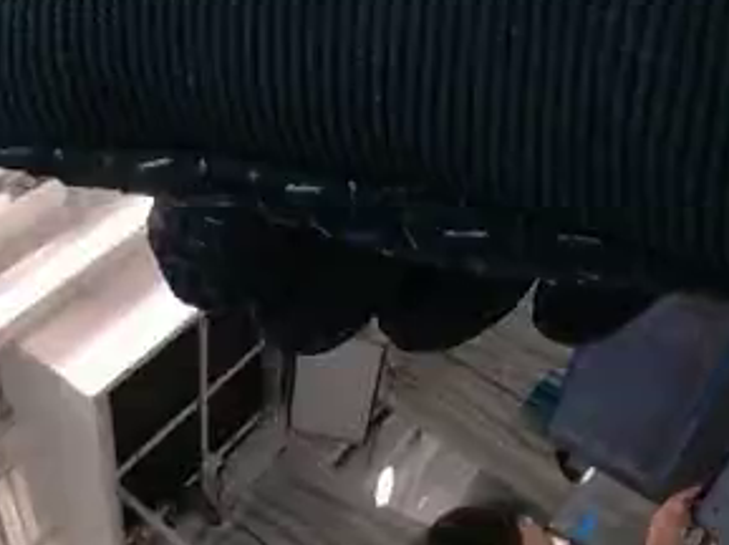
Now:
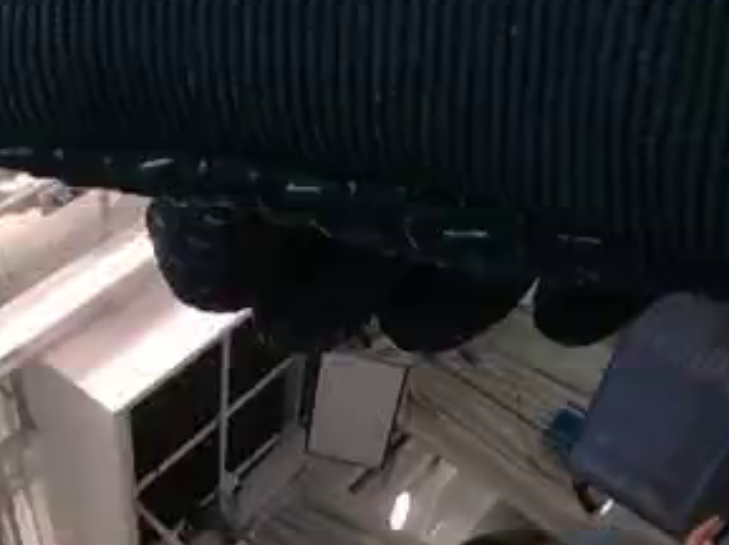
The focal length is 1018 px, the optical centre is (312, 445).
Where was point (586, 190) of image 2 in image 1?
on the gripper
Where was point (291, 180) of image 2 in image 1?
on the gripper
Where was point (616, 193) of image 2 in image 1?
on the gripper
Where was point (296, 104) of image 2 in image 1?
on the gripper
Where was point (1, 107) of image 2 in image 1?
on the gripper
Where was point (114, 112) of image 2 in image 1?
on the gripper
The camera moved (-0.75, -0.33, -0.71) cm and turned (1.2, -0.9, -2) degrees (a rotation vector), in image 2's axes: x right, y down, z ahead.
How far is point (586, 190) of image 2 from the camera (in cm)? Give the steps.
Match in image 1: it moves with the camera, so can't triangulate
Depth by eye: about 6.0 cm
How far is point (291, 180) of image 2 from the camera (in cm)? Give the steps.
Match in image 1: it moves with the camera, so can't triangulate
Depth by eye: about 7.0 cm
